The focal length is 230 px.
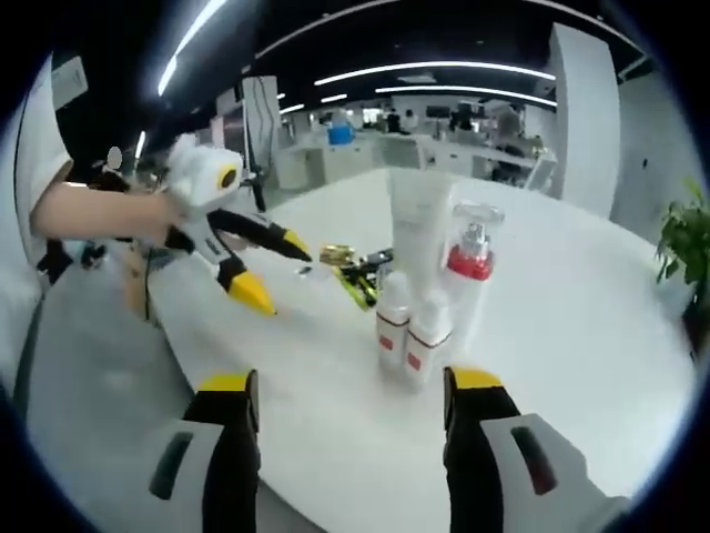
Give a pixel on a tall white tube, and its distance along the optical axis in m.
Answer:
[419, 231], 0.190 m

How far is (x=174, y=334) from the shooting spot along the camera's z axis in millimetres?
296

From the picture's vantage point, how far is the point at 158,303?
368 mm

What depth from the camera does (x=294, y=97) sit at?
4.071 metres

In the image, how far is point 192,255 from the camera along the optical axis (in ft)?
1.737

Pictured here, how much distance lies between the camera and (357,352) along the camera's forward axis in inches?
10.30

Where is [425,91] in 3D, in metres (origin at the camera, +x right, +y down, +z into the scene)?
(1.526, -3.598, 3.616)

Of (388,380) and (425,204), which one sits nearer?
(425,204)

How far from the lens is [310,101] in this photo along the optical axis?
4.186m

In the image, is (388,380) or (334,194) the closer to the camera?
(388,380)

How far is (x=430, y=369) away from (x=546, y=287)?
0.986 ft

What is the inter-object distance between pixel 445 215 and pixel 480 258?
4.3 centimetres

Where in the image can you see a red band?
[469,267]

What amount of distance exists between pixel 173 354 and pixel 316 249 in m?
0.339

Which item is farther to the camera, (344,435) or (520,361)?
(520,361)

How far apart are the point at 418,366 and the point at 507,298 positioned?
0.718 ft

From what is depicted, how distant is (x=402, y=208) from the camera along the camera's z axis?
7.60 inches

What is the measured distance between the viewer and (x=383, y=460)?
0.154 meters

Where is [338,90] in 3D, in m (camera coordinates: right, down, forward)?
(-0.248, -3.830, 4.010)
